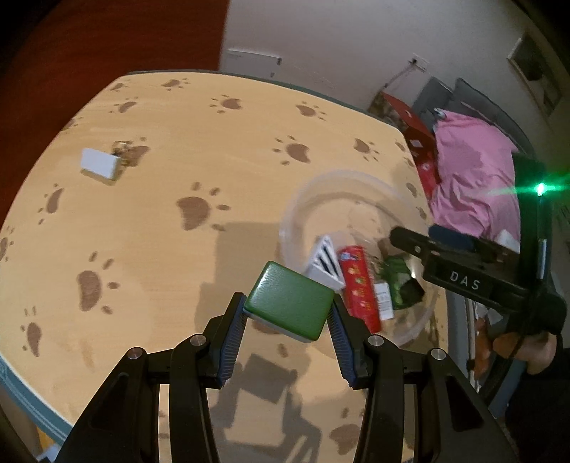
1. Depth reading at the white block at 107,166?
[A] 0.05 meters
[B] 0.08 meters
[C] 0.13 meters
[D] 0.20 meters
[D] 0.20 meters
2. check: width of the green block at 284,299 < 0.02 meters?
[A] Yes
[B] No
[B] No
3. Please tell me the depth of the green block at 284,299 as seen from the camera.
[A] 0.38 meters
[B] 0.16 meters
[C] 0.10 meters
[D] 0.24 meters
[C] 0.10 meters
